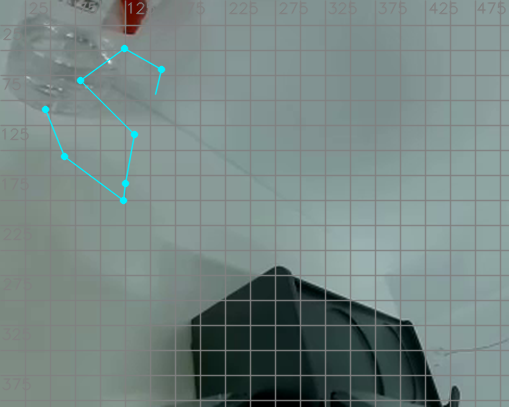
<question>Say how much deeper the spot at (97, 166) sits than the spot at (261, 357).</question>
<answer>roughly 0.078 m</answer>
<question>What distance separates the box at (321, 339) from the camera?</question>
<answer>roughly 0.107 m</answer>
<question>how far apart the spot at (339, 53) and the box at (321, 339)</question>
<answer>roughly 0.265 m</answer>
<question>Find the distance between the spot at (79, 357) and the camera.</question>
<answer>roughly 0.088 m</answer>
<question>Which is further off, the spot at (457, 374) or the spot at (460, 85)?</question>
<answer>the spot at (457, 374)</answer>
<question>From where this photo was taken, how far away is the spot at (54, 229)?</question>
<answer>roughly 0.121 m</answer>
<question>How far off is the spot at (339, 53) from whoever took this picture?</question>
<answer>roughly 0.240 m</answer>
